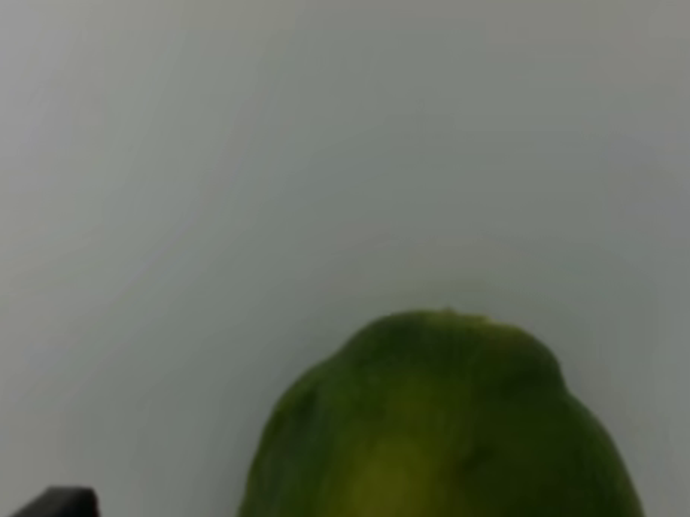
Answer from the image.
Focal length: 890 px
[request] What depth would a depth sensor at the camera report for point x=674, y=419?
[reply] 15.7 cm
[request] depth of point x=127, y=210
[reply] 14.5 cm
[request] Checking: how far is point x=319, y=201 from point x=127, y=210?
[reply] 3.0 cm
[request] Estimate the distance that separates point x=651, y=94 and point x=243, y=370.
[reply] 8.2 cm
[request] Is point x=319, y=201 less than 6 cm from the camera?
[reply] No
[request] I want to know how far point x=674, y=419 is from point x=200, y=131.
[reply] 9.6 cm
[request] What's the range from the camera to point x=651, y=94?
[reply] 14.9 cm
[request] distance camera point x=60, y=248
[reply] 14.5 cm
